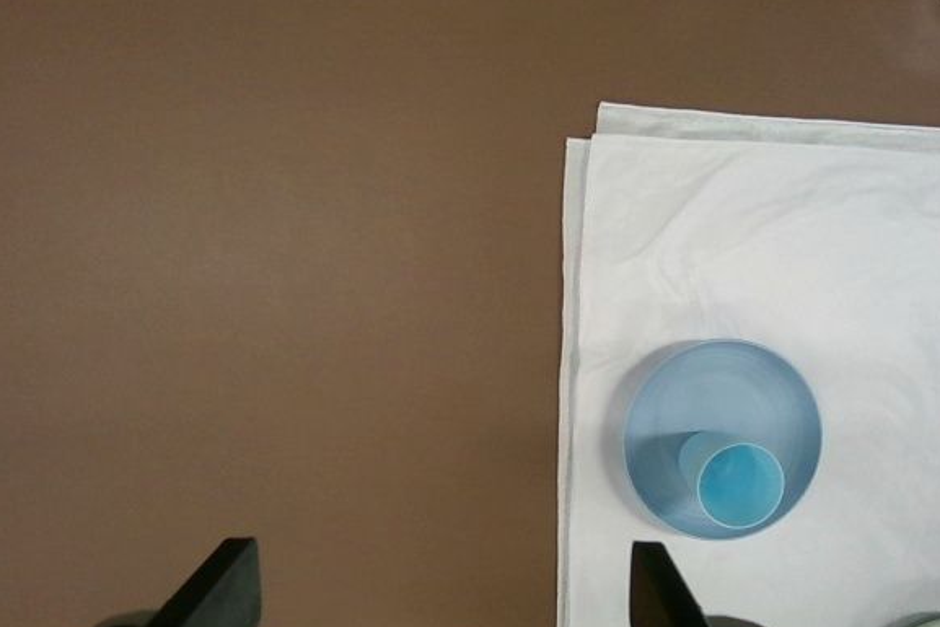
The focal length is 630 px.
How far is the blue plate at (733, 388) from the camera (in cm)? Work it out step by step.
Actual size ≈ 19.6 cm
Edges: (723, 341), (723, 538)
Apparent size = 538 − 341 = 197 px
Distance = focal length × actual size / apparent size = 630 × 19.6 / 197 = 62.7 cm
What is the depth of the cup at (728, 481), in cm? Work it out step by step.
Actual size ≈ 9.2 cm
Edges: (679, 462), (779, 501)
Apparent size = √((779 − 679)² + (501 − 462)²) = 107 px
Distance = focal length × actual size / apparent size = 630 × 9.2 / 107 = 54.2 cm
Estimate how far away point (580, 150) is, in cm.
61.3
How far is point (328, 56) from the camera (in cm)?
59.9
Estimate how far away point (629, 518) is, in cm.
63.2
